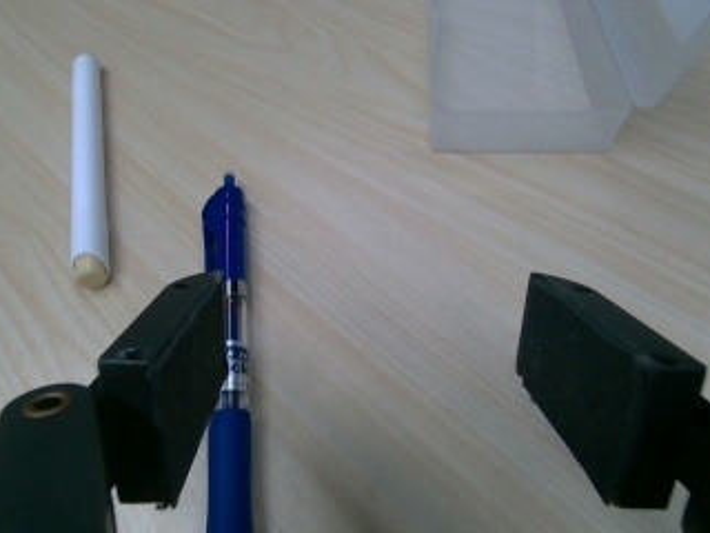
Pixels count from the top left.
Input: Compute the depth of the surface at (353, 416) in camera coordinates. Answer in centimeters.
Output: 13.7 centimetres.
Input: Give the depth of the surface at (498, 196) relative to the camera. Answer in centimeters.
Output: Somewhere near 18.1 centimetres.
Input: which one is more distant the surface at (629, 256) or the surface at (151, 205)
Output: The surface at (151, 205) is further.
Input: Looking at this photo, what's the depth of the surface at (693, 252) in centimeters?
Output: About 16.3 centimetres from the camera.
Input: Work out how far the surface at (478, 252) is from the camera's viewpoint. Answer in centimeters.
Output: About 16.8 centimetres from the camera.
